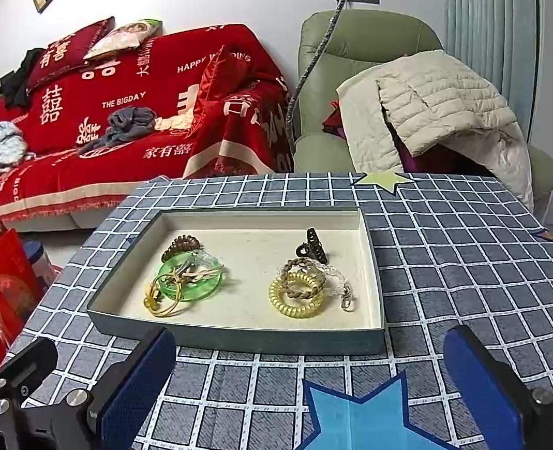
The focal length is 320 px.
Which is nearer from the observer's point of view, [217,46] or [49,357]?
[49,357]

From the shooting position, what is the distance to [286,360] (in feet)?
0.859

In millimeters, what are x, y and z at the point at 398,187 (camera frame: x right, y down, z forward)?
(216, -68, 536)

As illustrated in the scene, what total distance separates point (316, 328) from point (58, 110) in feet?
7.273

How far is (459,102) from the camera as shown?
0.680 metres

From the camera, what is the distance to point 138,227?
1.609ft

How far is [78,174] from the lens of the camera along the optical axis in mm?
1241

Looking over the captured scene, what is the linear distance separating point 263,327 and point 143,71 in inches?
70.51

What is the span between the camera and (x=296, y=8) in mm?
1571

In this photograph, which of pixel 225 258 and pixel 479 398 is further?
pixel 225 258

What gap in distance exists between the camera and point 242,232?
444 millimetres

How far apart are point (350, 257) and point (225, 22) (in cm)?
184.2

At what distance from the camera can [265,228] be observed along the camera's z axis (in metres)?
0.445

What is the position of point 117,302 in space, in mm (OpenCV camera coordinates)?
(-188, 87, 332)

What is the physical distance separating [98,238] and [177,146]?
814 millimetres

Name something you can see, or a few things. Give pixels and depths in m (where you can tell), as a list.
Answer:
- green bangle (193, 280)
- checked desk (498, 278): 0.314 m
- tray (239, 340): 0.260 m
- yellow coil (294, 301): 0.318 m
- red sofa cover (136, 112): 1.460 m

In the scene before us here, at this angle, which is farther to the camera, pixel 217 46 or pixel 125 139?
pixel 217 46

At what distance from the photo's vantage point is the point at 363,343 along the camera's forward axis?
246 mm
